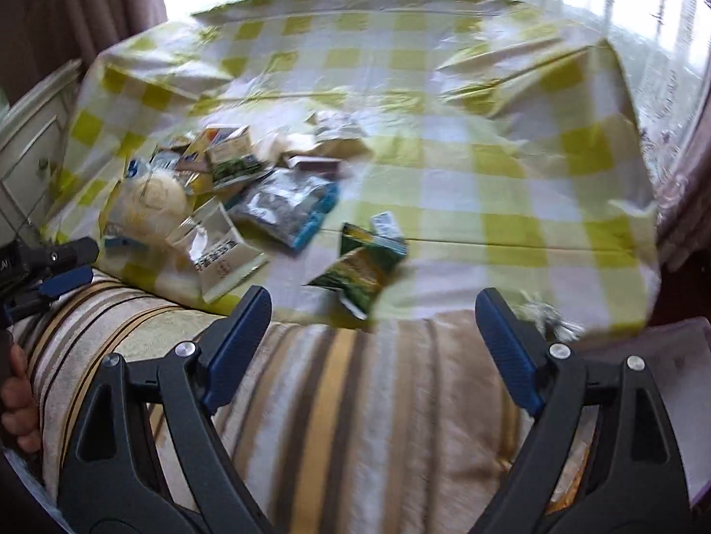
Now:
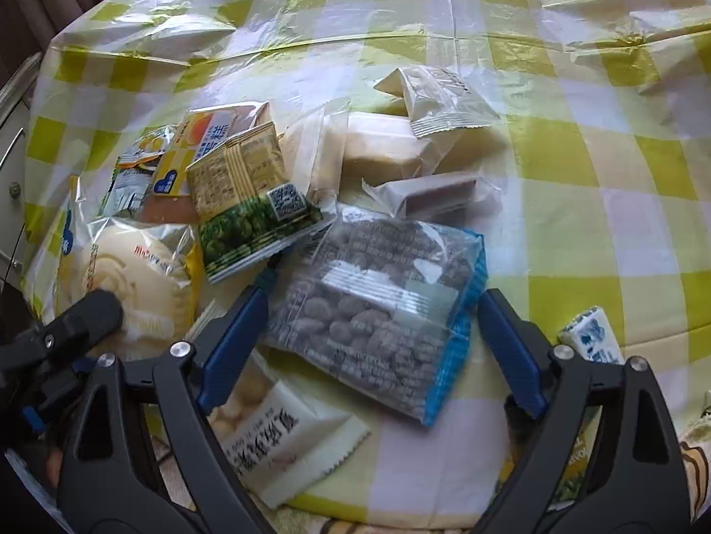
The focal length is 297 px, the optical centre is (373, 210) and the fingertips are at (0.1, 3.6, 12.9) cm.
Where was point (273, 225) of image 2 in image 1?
[244, 169]
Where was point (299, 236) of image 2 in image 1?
[254, 175]
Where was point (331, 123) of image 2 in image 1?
[278, 136]
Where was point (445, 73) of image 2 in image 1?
[344, 114]
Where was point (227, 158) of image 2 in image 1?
[226, 145]
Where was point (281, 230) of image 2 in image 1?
[247, 171]
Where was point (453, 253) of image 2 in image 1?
[319, 185]
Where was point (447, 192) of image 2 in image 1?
[323, 165]
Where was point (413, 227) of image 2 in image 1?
[305, 176]
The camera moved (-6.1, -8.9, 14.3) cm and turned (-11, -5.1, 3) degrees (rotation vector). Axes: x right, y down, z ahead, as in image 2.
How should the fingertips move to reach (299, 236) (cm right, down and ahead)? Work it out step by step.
Match in image 1: (254, 175)
Lens distortion: small
Without the rotation = (254, 175) rotated by (11, 5.1, -3) degrees = (277, 123)
Parallax in y = 123 - 236 = -113 px
Pixels from centre = 123 - 210 = -87 px
Depth = (focal length * move down - pixels from centre * move ahead) / parallax = (297 * (-8.9) - (-87) * 14.3) / (-113) = (-2643.3 - (-1244.1)) / (-113) = -1399.2 / (-113) = 12.4 cm
Right of the camera = (x - centre x) * depth / focal length = (299 - 373) * 12.4 / 297 = -3.1 cm
Down from the camera = (y - centre y) * depth / focal length = (236 - 210) * 12.4 / 297 = 1.1 cm
From the fingertips = (right, down, depth) - fingertips = (-3.1, 1.1, 12.4) - (0.1, 3.6, 12.9) = (-3.2, -2.5, -0.5) cm
Between the fingers? no
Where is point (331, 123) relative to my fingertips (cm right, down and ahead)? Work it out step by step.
Match in image 1: (278, 136)
Lens distortion: too large to triangulate
Depth by eye ≈ 15.0 cm
Right of the camera ≈ -2.2 cm
Down from the camera ≈ -4.6 cm
From the fingertips = (right, down, depth) - fingertips = (-2.2, -4.6, 15.0) - (0.1, 3.6, 12.9) = (-2.3, -8.2, 2.1) cm
Between the fingers? no
